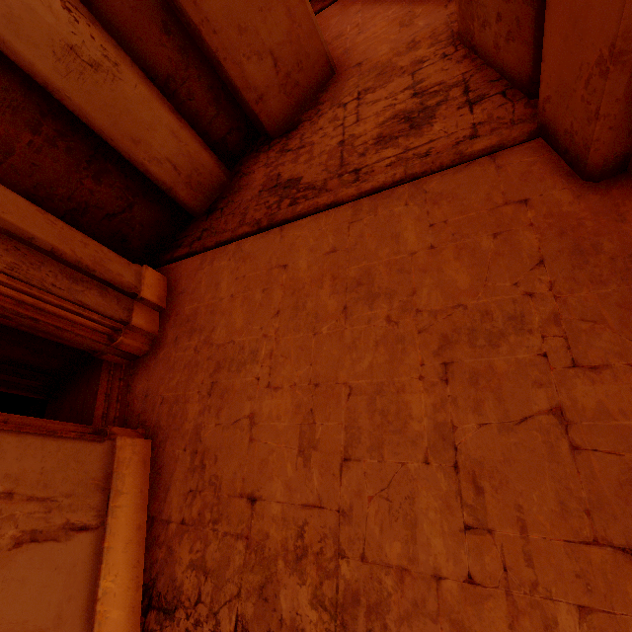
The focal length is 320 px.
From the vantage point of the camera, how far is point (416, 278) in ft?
11.3

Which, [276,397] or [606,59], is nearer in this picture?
[606,59]

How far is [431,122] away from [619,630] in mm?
5153

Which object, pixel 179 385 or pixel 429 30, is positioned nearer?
pixel 179 385

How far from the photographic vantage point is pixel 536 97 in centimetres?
367

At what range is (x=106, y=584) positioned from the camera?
316cm

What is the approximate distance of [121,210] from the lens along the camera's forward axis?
5895 millimetres

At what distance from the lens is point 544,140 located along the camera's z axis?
11.2 ft

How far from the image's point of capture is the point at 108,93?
15.4 feet

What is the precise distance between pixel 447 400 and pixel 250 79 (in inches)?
234

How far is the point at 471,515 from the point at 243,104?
703 cm

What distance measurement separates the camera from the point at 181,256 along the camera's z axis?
237 inches

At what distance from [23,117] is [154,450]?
514cm

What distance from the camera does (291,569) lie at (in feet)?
9.16

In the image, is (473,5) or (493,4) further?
(473,5)

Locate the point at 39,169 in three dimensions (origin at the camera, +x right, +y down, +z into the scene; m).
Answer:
(-4.35, -2.30, 4.96)

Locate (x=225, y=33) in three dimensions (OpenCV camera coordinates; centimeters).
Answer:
(-141, -440, 491)

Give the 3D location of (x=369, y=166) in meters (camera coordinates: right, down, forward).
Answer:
(0.78, -2.17, 4.59)

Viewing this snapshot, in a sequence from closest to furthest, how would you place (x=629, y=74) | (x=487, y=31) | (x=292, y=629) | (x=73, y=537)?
(x=629, y=74), (x=292, y=629), (x=73, y=537), (x=487, y=31)

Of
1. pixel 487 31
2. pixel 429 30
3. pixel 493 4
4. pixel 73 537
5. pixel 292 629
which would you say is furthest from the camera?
pixel 429 30

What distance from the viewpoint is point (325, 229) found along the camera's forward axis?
446 centimetres

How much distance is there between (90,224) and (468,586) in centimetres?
718

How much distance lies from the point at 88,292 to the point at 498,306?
5.26 m
